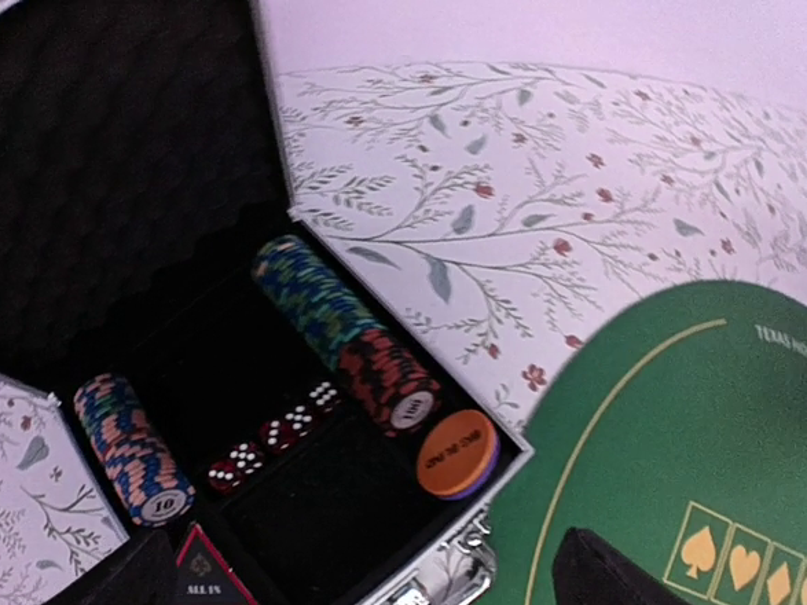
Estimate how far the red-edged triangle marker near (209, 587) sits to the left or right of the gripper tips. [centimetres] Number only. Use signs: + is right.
-8.2
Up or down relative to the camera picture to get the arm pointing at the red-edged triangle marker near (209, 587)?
down
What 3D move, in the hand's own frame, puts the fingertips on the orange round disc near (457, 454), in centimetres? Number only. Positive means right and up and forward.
+4.7, -7.1, +11.6
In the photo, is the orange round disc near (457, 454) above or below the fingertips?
above
